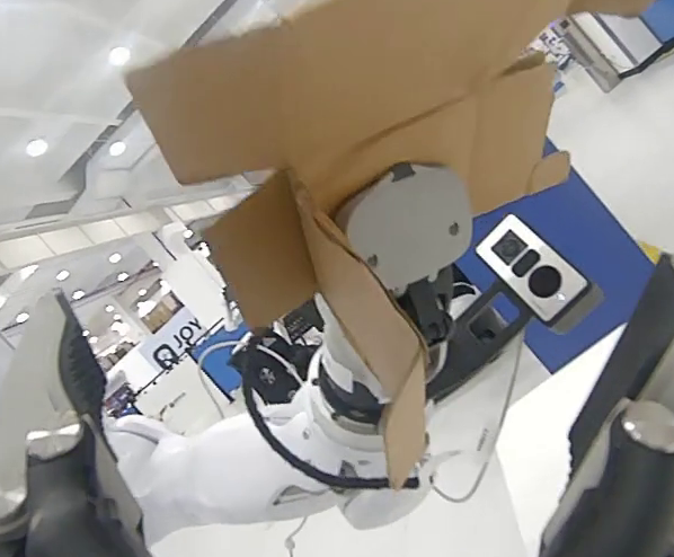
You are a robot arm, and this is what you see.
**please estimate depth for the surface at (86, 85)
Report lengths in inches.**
That's 199.0 in.

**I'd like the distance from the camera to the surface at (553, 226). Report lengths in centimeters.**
That's 142.8 cm.

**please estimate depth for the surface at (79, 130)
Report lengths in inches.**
Roughly 213.5 in from the viewpoint.

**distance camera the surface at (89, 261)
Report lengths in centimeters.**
Roughly 592.6 cm.

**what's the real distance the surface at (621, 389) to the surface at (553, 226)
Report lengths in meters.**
About 1.452 m apart.

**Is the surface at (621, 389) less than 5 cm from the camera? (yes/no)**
no

